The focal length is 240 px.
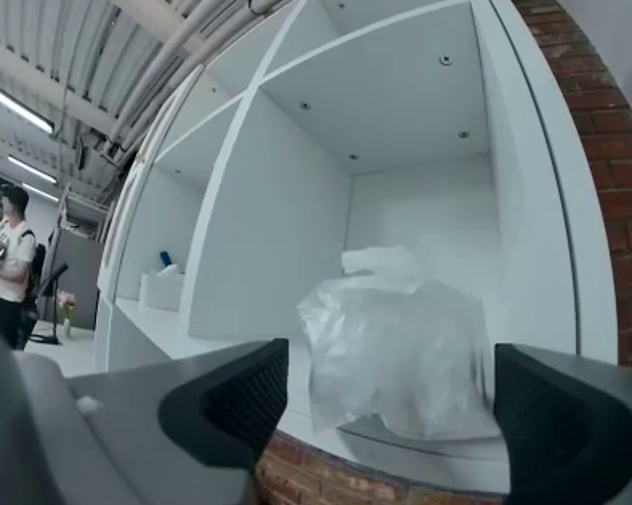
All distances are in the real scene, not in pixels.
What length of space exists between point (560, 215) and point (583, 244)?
15mm

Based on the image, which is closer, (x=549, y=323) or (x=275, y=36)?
(x=549, y=323)

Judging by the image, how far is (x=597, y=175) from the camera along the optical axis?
215mm

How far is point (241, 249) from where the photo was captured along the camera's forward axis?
26.5 cm

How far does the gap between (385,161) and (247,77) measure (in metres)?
0.50

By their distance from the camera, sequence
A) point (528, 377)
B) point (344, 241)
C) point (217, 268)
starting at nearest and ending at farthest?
point (528, 377)
point (217, 268)
point (344, 241)

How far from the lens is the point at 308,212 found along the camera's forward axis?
1.134 feet

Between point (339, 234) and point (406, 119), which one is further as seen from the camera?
point (339, 234)

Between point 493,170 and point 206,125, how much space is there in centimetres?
44.6

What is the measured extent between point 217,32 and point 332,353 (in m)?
1.57

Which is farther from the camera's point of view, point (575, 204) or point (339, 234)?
point (339, 234)

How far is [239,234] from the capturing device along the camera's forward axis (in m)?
0.26

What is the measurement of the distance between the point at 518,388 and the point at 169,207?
2.231ft

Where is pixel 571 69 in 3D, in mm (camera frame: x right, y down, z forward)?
(524, -401, 242)

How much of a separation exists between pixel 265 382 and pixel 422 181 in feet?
1.19

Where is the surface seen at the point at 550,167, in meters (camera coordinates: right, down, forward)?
(0.099, -0.036, 0.068)

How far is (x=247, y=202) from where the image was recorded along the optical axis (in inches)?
10.69

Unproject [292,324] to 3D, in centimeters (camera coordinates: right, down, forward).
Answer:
(-3.1, 9.1, 31.4)

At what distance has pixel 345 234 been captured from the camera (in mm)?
413

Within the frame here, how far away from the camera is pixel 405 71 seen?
0.663 ft

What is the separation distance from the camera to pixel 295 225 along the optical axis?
0.33 m

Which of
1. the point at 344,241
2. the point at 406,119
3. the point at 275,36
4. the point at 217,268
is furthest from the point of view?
the point at 275,36

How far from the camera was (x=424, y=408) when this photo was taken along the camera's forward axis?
0.07m
